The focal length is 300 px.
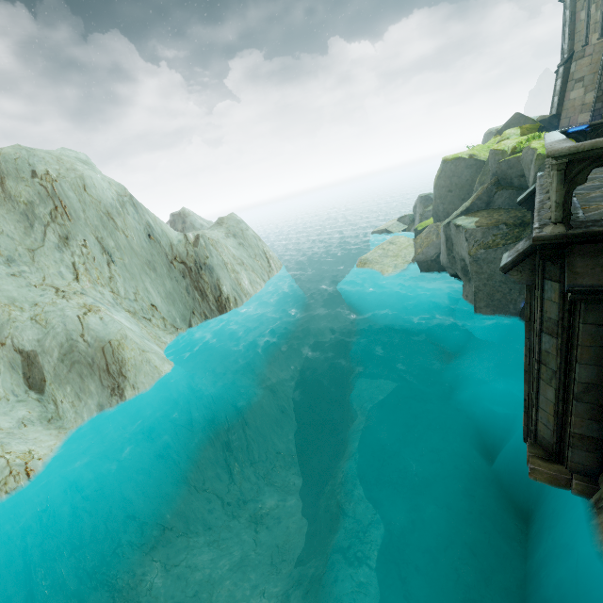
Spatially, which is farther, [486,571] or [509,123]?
[509,123]

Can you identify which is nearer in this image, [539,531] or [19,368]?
[539,531]

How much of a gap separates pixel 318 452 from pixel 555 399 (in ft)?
53.0

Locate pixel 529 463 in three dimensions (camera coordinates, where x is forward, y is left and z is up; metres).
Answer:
(7.02, -5.30, -3.76)

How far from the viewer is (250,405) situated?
18.8 metres

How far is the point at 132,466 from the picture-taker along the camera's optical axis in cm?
1312

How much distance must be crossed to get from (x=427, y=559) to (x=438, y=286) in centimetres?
1387

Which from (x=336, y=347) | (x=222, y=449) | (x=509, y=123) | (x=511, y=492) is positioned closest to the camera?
(x=511, y=492)

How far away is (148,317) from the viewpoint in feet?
65.8

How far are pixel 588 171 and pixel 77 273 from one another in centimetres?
2176

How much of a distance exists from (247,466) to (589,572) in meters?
15.4

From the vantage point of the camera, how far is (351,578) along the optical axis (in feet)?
30.2

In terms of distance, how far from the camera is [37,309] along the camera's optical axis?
14852 mm

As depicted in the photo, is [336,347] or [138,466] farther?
[336,347]

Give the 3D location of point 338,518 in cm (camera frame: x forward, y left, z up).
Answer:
(1160, -143, -836)

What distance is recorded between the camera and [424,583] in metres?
8.66

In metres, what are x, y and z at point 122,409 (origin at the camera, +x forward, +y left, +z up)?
(14.52, 8.65, -5.20)

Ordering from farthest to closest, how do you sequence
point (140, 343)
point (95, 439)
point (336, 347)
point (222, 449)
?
point (336, 347)
point (222, 449)
point (140, 343)
point (95, 439)

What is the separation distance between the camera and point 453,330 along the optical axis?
1803cm

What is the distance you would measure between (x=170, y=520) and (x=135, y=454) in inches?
127

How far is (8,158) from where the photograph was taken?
1731 centimetres

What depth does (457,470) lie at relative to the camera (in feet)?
37.5

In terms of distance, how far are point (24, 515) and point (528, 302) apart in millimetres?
17090
